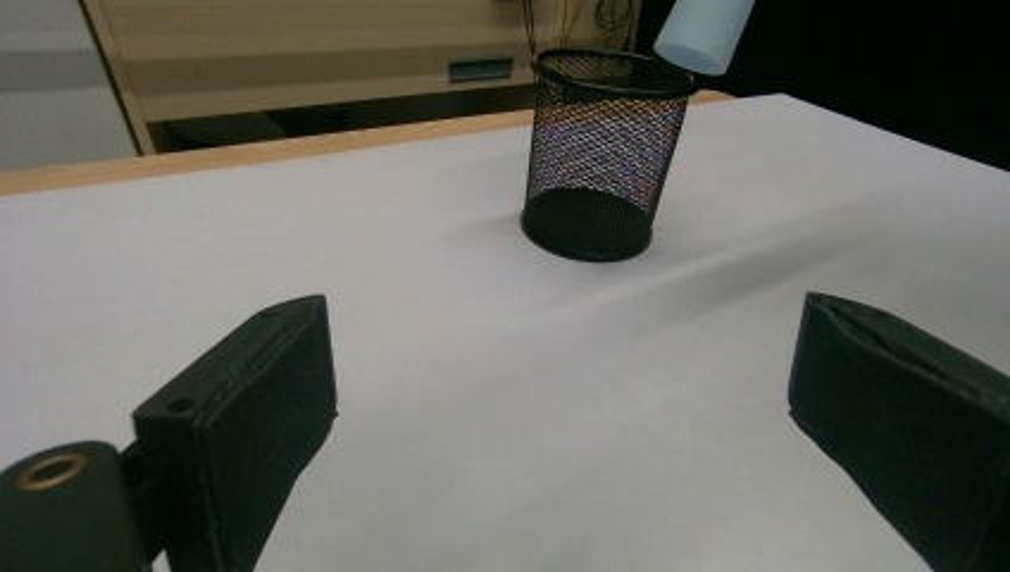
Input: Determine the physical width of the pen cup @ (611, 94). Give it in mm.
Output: About 76 mm across.
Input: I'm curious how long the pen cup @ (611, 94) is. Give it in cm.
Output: About 12.5 cm.
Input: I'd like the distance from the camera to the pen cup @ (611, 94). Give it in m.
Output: Depth: 0.247 m.
